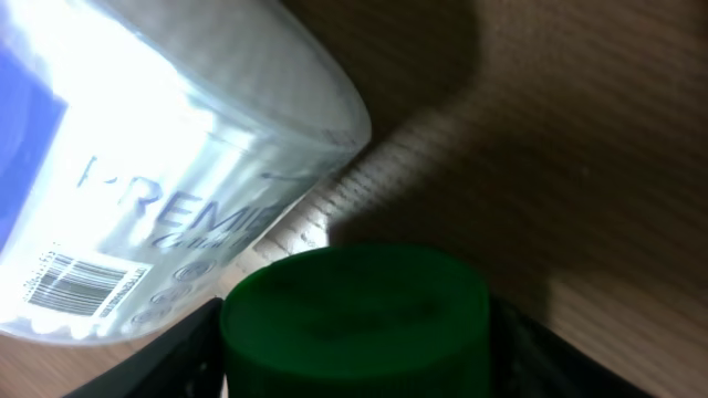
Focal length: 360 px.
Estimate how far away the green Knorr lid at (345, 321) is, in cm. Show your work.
Real size ≈ 6.0 cm
Edge pixels: (221, 321), (487, 321)
Size in the image = 487 - 221 = 266 px
Distance = focal length * real size / size in the image = 360 * 6.0 / 266 = 8.1 cm
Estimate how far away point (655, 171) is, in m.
0.09
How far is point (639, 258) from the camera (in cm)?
10.0
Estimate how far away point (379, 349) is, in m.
0.07
